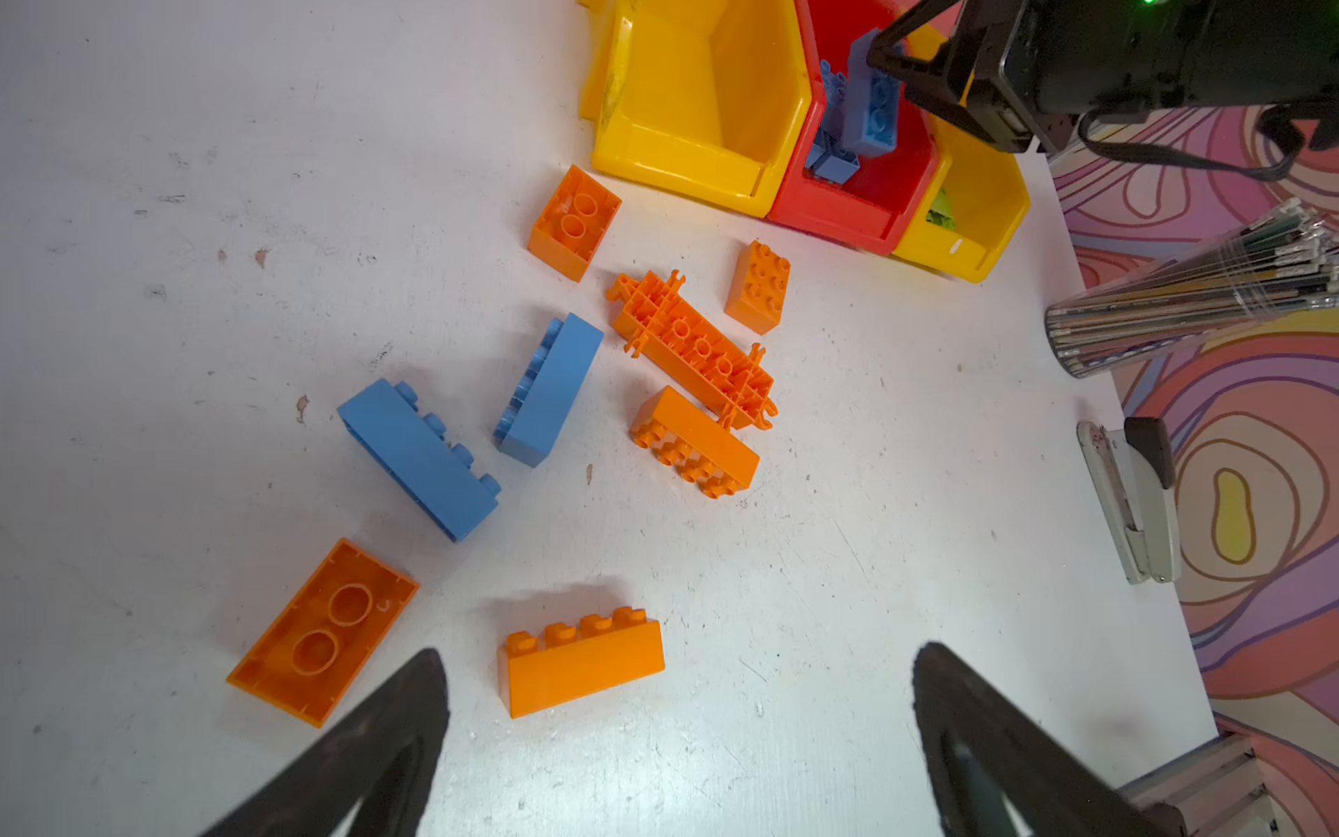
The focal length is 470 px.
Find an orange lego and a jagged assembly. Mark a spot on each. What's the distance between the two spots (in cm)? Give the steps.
Orange lego: pixel (579, 663), depth ≈ 18.7 cm
Jagged assembly: pixel (692, 347), depth ≈ 26.4 cm
Gap in the image plane ≈ 13.6 cm
Depth gap = 26.4 − 18.7 = 7.7 cm
Straight-line distance = √(gap in the image plane² + depth gap²) = √(13.6² + 7.7²) = 15.6 cm
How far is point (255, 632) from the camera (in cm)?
16.9
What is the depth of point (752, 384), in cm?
28.8
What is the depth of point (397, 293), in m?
0.220
